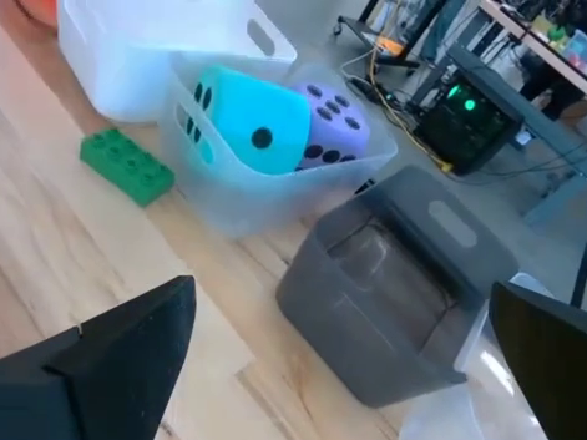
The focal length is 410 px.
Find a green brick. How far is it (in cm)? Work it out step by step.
Location: (111, 153)
Opposite edges: (89, 135), (162, 193)
Span in pixels = sqrt((162 - 89)^2 + (193 - 135)^2) = 93 px
Real span ≈ 6.7 cm
Distance from the camera = focal length * real span / span in pixels = 410 * 6.7 / 93 = 29.5 cm
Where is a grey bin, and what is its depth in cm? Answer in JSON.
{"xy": [399, 263], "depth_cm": 41.5}
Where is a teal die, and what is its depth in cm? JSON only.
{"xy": [258, 112], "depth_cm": 29.7}
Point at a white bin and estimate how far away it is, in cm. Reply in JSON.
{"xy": [122, 36], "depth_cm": 29.2}
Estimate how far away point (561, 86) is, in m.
2.602
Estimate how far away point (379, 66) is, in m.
3.236
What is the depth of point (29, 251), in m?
0.249
